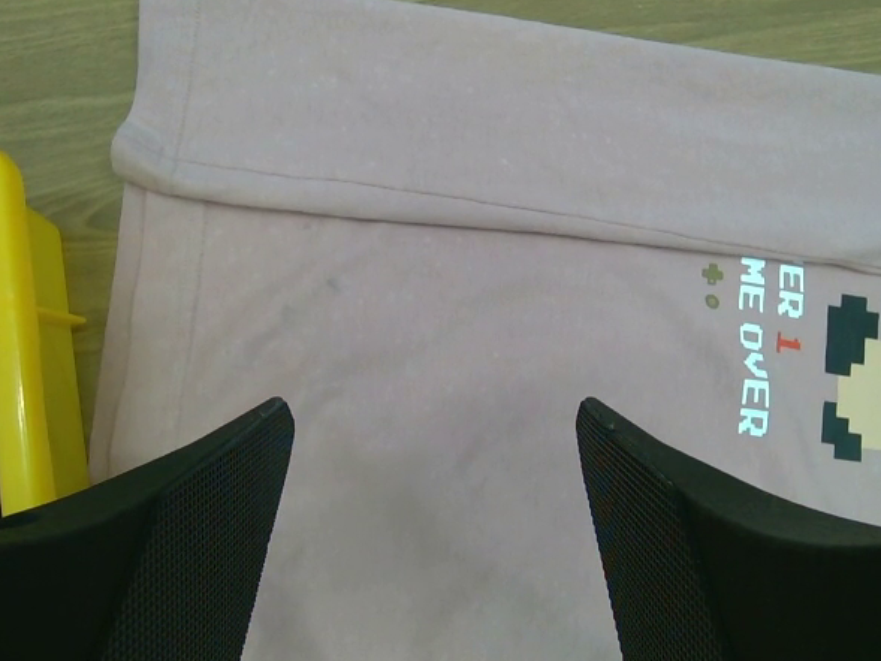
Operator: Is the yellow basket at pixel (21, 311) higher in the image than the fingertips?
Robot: yes
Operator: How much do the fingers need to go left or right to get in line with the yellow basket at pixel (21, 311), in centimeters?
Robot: left by 14.3
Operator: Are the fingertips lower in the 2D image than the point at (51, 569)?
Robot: no
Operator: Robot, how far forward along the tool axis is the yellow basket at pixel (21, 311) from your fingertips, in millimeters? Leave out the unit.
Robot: 53
